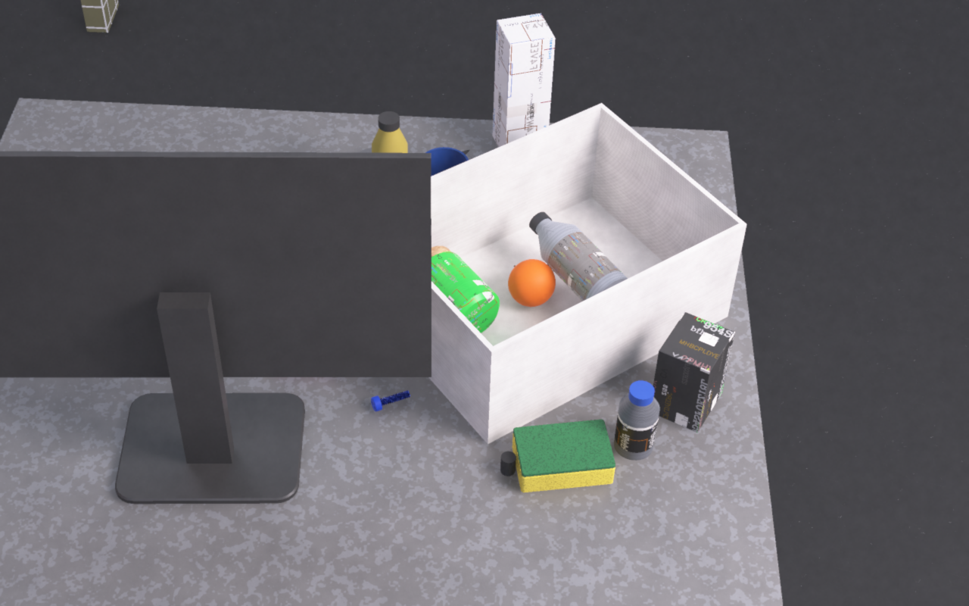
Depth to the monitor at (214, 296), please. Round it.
1.6 m.

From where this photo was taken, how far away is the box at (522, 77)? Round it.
2.1 m.

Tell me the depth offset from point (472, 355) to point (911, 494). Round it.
0.9 m.

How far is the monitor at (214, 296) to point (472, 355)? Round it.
0.3 m.

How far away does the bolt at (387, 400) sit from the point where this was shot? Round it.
1.9 m.

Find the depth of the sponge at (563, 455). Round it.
1.8 m.

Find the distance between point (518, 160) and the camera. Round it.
2.0 m.

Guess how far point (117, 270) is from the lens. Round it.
1.6 m.

